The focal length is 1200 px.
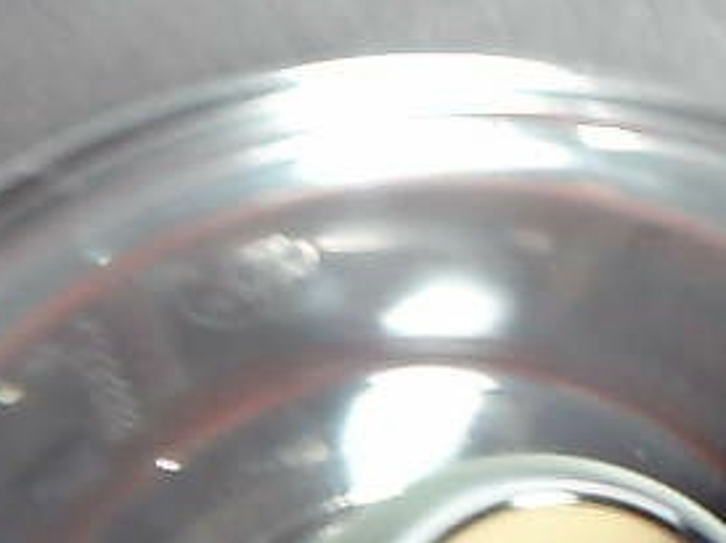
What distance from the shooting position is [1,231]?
216mm

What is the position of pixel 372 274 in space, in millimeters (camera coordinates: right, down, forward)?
(2, 1, 241)

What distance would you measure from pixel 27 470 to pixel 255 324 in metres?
0.049

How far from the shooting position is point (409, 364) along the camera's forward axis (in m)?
0.247

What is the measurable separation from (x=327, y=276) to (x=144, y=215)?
0.037m

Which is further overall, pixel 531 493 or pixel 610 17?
pixel 610 17

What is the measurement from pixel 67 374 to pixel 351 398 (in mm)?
55

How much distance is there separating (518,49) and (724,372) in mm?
188

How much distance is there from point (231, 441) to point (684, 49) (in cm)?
23.1

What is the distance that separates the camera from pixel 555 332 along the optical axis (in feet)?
0.804

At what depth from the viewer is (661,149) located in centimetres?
23.0

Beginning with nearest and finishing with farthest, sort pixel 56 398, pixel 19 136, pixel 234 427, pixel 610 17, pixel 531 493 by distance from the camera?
pixel 531 493
pixel 56 398
pixel 234 427
pixel 19 136
pixel 610 17

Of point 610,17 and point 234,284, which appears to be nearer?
point 234,284

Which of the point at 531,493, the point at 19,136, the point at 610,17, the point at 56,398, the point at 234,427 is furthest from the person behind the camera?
the point at 610,17

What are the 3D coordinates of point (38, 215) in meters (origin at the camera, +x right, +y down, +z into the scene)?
(-0.055, -0.009, 0.218)

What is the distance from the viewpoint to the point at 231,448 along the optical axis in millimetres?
242

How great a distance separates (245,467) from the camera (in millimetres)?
241

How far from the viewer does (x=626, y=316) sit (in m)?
0.240

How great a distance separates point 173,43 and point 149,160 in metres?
0.178

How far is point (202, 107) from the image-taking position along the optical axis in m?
0.235

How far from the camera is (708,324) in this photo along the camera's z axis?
0.767ft

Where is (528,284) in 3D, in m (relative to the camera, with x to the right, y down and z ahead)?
(0.033, 0.002, 0.242)

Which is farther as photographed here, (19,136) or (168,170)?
(19,136)
